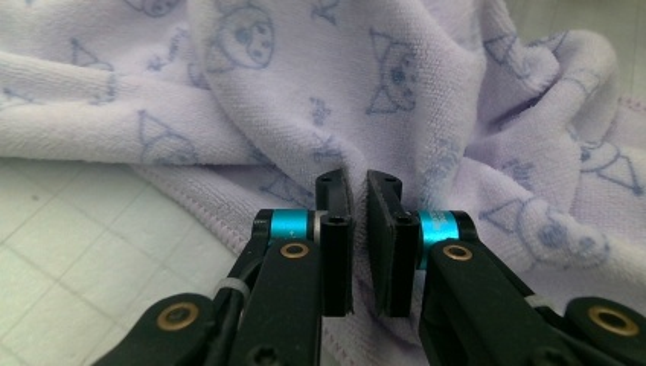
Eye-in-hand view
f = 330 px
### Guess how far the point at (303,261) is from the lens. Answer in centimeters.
6.8

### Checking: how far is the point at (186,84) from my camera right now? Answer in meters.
0.127

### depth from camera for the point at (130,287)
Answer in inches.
4.0

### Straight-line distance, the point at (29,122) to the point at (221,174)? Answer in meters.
0.056

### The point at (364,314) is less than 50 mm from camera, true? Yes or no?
No

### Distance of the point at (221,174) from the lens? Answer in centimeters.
11.3

